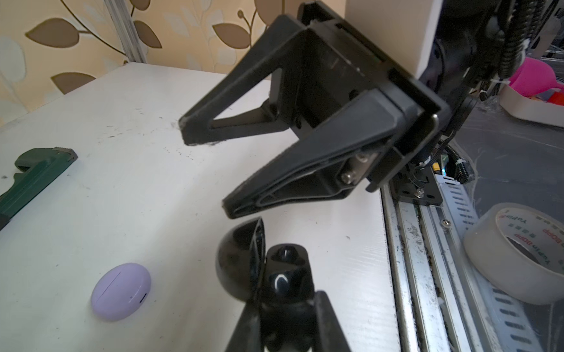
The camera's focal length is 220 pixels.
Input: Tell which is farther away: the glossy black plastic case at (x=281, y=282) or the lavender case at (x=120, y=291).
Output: lavender case
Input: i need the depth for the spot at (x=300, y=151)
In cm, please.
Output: 8.8
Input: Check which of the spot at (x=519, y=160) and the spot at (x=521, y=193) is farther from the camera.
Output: spot at (x=519, y=160)
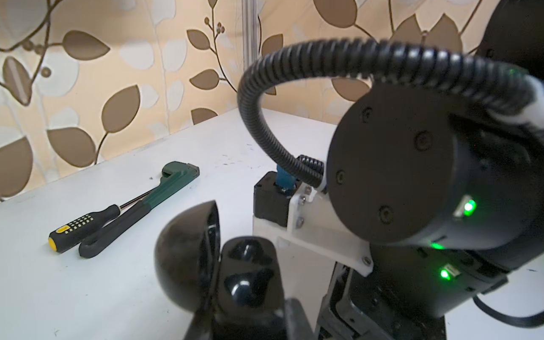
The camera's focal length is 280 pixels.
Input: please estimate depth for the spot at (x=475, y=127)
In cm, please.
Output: 9.4
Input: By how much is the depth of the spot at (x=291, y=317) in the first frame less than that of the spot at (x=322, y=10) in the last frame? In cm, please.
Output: 65.6
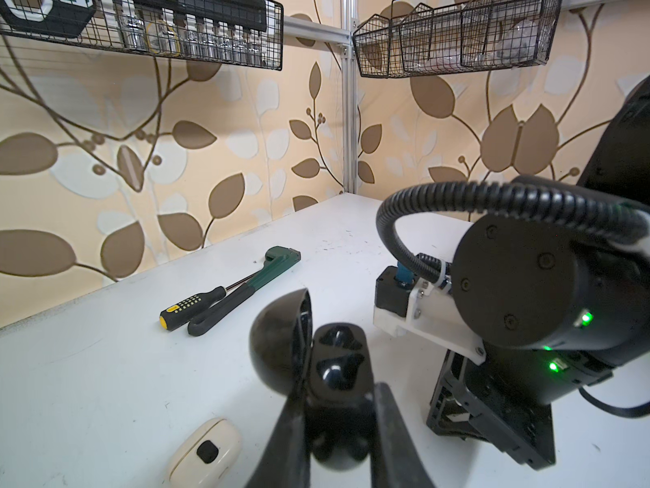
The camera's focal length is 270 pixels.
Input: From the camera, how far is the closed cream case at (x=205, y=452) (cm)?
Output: 23.1
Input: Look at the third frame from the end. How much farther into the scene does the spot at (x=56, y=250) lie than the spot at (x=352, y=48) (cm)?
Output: 15.2
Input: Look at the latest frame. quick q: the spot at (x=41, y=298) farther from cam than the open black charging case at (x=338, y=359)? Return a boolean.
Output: True
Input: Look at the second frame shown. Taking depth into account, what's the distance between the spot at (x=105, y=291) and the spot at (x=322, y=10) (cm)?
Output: 73.1
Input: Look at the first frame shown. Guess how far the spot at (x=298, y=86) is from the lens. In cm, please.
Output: 13.9
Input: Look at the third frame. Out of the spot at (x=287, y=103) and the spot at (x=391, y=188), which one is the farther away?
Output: spot at (x=391, y=188)
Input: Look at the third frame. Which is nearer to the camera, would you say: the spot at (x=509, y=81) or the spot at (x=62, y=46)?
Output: spot at (x=62, y=46)
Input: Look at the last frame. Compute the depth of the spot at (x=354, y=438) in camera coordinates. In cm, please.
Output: 7.1
